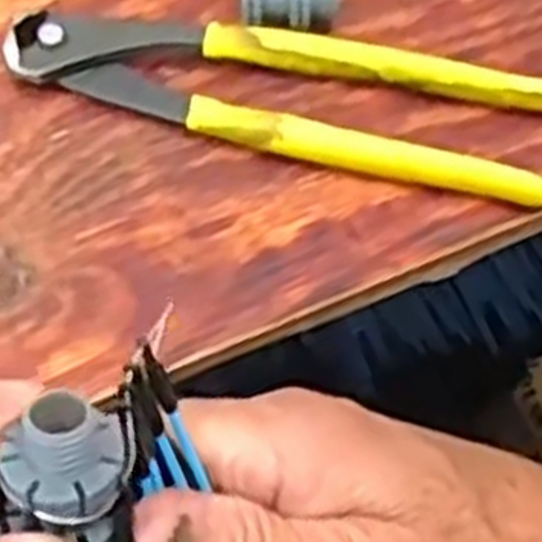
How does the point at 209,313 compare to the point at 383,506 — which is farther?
the point at 209,313

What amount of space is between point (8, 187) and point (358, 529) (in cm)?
22.0

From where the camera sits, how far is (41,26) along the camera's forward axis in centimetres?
44.3

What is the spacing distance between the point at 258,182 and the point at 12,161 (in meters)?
0.090

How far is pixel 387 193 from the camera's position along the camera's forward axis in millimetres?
427

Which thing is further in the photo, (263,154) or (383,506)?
(263,154)

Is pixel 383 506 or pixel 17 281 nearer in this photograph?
pixel 383 506

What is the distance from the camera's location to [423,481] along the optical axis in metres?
0.268

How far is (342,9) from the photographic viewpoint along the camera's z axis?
46.9 cm

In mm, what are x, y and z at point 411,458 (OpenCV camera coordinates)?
(33, 44, 271)

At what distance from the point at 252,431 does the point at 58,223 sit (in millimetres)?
177

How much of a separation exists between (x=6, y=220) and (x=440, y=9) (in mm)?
188

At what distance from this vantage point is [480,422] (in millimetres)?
1006

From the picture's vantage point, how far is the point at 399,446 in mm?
273

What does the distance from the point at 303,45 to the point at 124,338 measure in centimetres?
13.1

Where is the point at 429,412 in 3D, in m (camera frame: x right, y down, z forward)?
(0.138, 0.123, 1.015)

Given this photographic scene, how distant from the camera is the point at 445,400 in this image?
3.327 ft

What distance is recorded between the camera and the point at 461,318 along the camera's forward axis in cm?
101.1

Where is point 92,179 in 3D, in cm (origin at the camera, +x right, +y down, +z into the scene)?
(-6.5, -3.3, 43.2)

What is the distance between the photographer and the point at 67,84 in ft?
1.460

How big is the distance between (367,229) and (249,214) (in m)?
0.042
